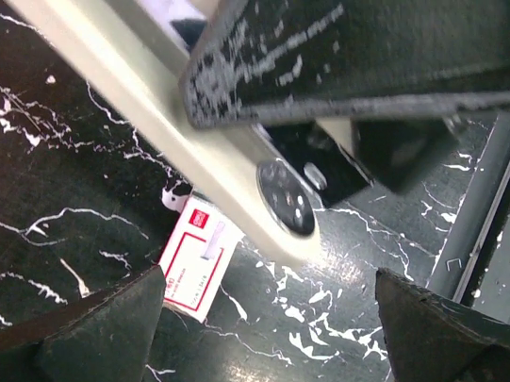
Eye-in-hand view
To center on the stapler at (157, 123), the arm must translate left.
To center on the box at (200, 264), the arm must translate left.
The remaining forward travel before the fingers are even with the box at (200, 264) is forty-seven millimetres.
